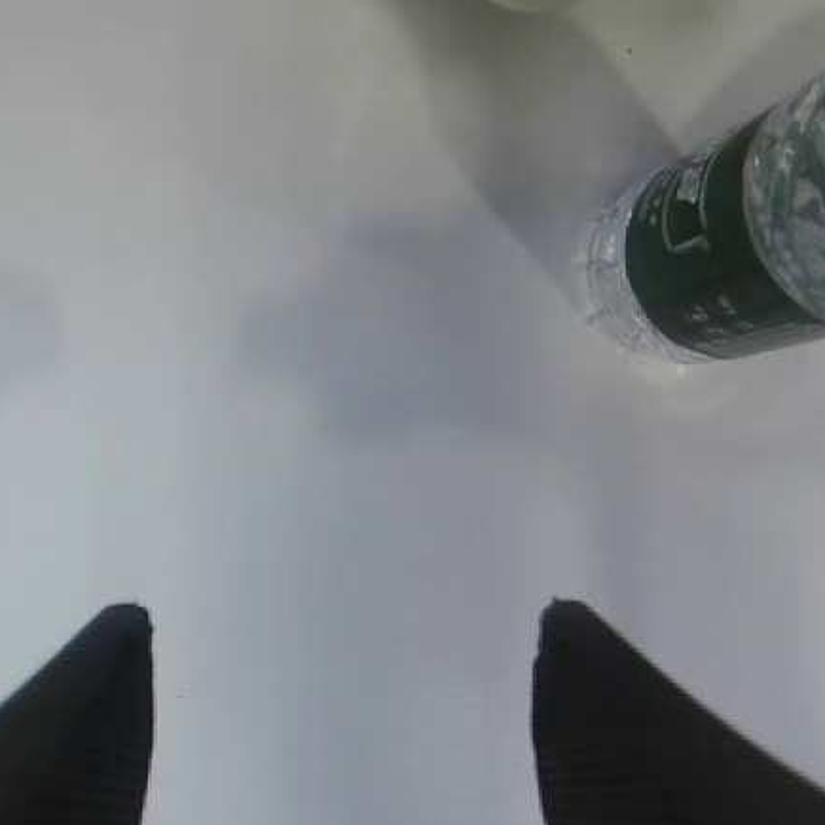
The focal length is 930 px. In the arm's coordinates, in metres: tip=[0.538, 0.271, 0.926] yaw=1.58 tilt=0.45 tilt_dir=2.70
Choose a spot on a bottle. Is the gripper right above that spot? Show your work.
Bottle: at (786, 219)
Spot straight below the gripper: (233, 557)
Error right in the picture ≈ 0.102 m
Error up in the picture ≈ 0.077 m
Picture right, in the arm's axes = (cos(yaw), sin(yaw)) = (cos(1.58), sin(1.58)) = (-0.009, 1.000)
Picture up, in the arm's axes = (-sin(yaw), cos(yaw)) = (-1.000, -0.009)
Move = error right * picture right + error up * picture up = 0.102 * (-0.009, 1.000) + 0.077 * (-1.000, -0.009) = (-0.078, 0.101) m
Goal = tip + move = (0.538, 0.271) + (-0.078, 0.101) = (0.460, 0.372) m
Distance to move = sqrt((-0.078)^2 + 0.101^2) = 0.128 m
Lined up (within 0.02 m)? 0.128 >= 0.02, so no
